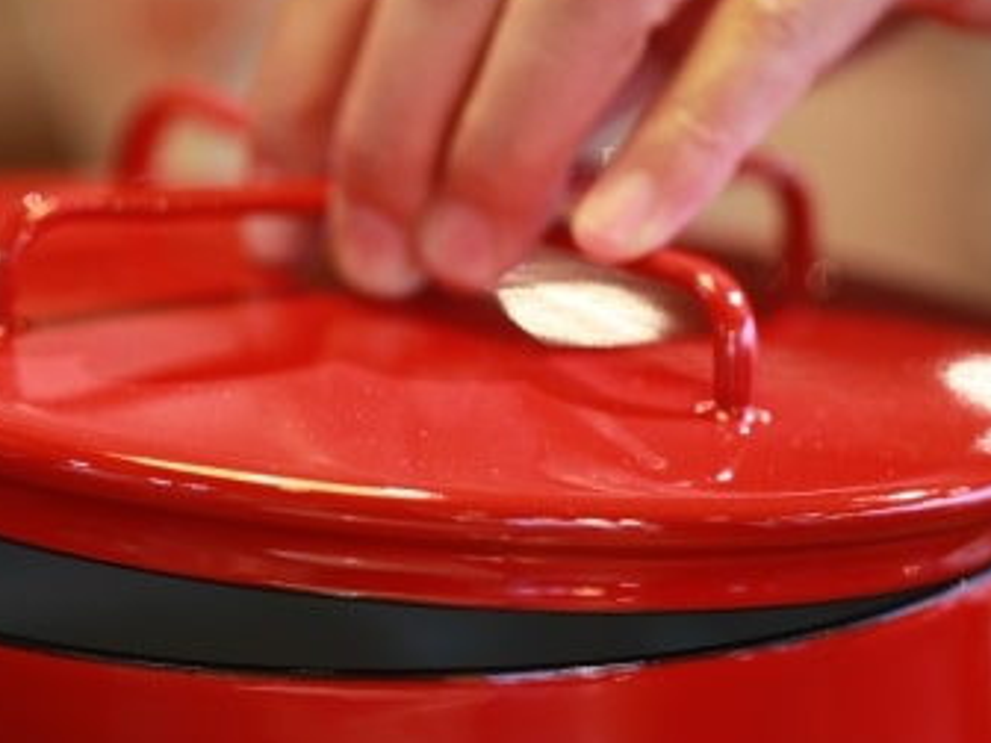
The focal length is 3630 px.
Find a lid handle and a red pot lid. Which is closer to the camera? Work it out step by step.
Lid handle: pixel (314, 199), depth: about 56.8 cm
Red pot lid: pixel (384, 411), depth: about 50.2 cm
Compare the depths: 50.2 < 56.8
Closer to the camera: red pot lid
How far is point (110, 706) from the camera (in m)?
0.492
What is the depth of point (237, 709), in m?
0.489
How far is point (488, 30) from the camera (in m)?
0.566
